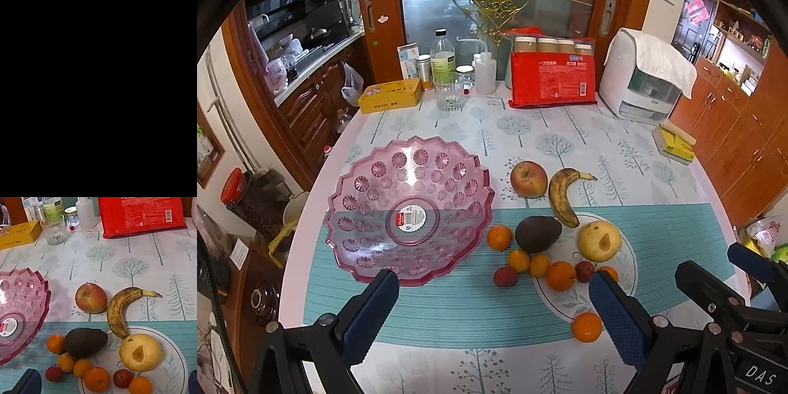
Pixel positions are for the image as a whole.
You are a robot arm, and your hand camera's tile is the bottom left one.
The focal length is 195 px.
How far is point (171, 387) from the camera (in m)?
0.326
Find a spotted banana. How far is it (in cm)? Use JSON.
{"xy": [121, 310], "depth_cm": 40.5}
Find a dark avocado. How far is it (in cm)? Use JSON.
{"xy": [85, 342], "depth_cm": 34.6}
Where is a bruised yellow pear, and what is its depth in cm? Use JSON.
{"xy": [140, 352], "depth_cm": 32.2}
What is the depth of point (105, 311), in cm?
43.6
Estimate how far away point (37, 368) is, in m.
0.365
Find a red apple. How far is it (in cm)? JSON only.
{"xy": [91, 298], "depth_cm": 39.4}
